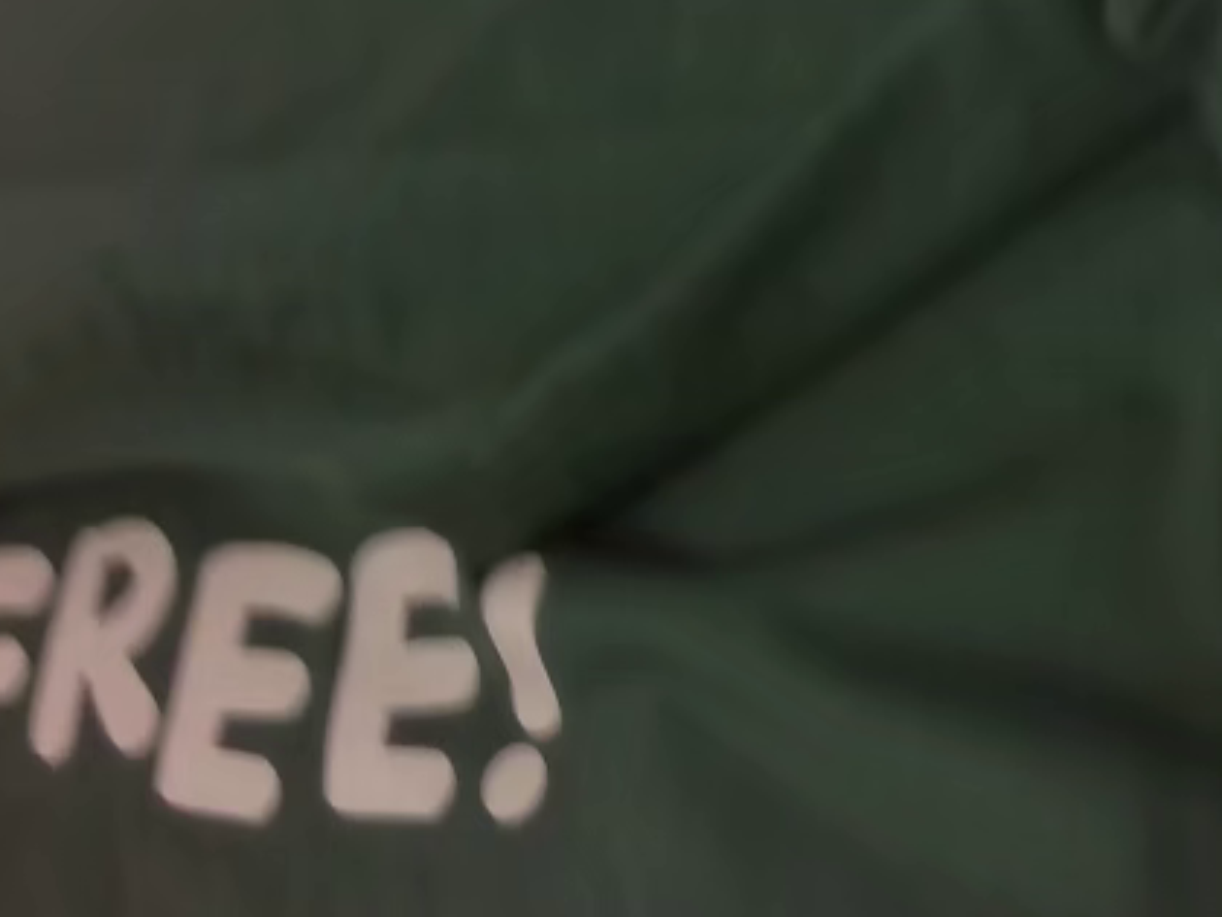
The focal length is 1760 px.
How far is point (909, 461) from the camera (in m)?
0.310
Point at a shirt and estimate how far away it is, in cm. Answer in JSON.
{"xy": [641, 126], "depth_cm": 36.2}
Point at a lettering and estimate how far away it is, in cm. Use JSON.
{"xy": [234, 691], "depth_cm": 35.6}
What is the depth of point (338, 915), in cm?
32.7
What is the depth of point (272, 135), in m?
0.409
